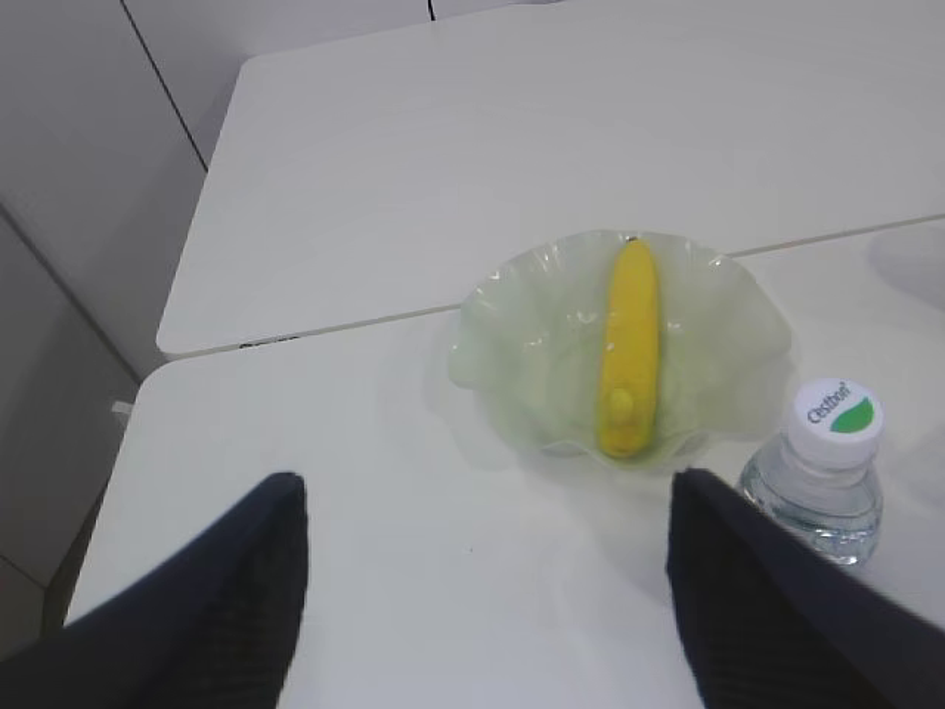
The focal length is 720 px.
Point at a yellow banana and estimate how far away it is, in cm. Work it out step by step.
Location: (631, 338)
Edge pixels: (603, 347), (658, 350)
Apparent size = sqrt((658 - 603)^2 + (350 - 347)^2) = 55 px
True size: about 3.6 cm
Depth = focal length * true size / apparent size = 720 * 3.6 / 55 = 47.1 cm
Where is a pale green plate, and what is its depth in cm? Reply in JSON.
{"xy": [529, 338], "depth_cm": 54.3}
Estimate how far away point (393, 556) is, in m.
0.450
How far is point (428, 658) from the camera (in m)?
0.403
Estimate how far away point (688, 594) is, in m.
0.109
